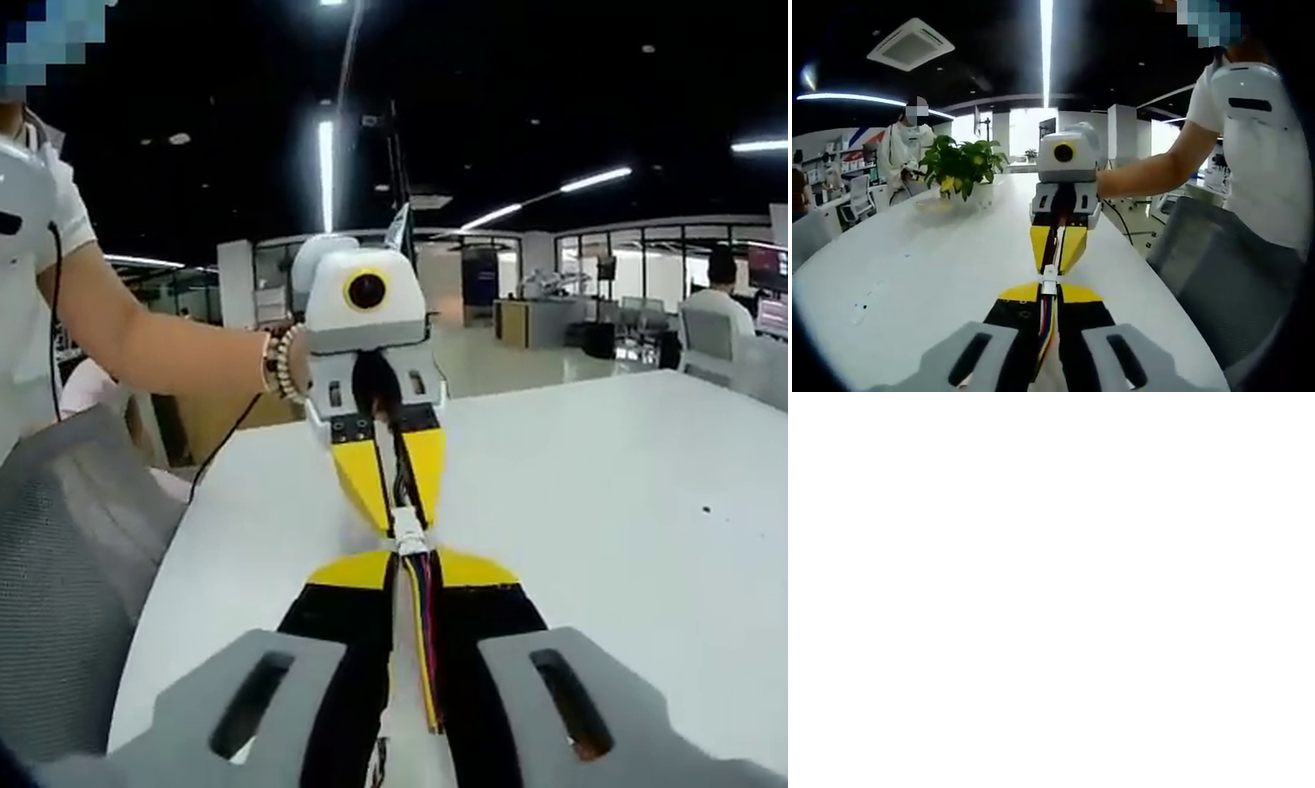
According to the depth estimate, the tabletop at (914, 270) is 0.29 metres from the camera.
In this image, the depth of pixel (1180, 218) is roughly 0.29 metres.
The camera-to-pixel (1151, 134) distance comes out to 4.76 metres.
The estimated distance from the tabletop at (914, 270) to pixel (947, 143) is 0.49 metres.
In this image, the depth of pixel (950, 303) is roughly 0.22 metres.
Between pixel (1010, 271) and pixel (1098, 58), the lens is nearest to pixel (1010, 271).
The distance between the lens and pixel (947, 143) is 0.56 metres.
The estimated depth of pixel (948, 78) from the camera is 2.54 metres.
